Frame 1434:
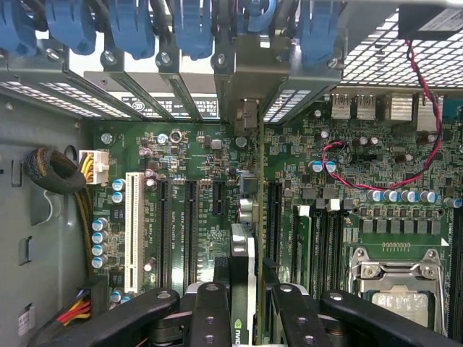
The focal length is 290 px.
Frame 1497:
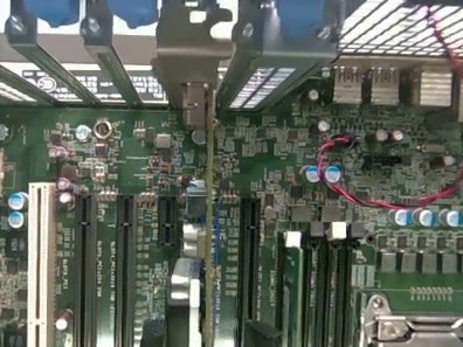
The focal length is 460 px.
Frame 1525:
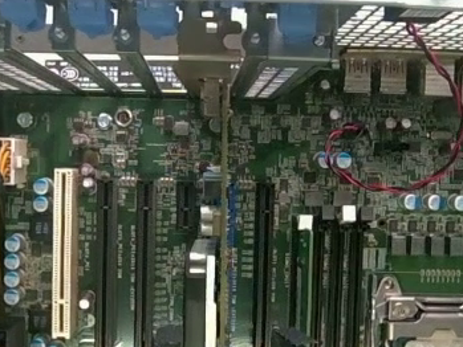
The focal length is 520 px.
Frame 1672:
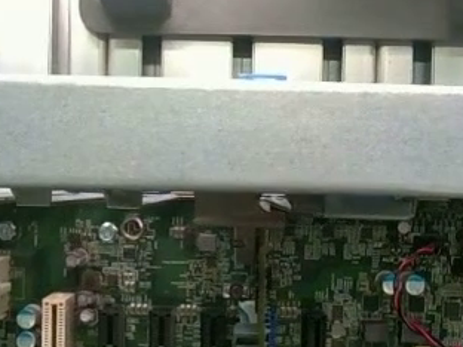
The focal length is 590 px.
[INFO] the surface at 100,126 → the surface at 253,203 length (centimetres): 5
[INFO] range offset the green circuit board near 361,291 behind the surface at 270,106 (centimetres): 15
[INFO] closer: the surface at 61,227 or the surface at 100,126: surface at 100,126
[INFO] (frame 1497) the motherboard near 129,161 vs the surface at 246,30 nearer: surface at 246,30
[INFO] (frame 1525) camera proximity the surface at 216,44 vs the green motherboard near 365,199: surface at 216,44
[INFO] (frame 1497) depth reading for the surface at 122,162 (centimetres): 23
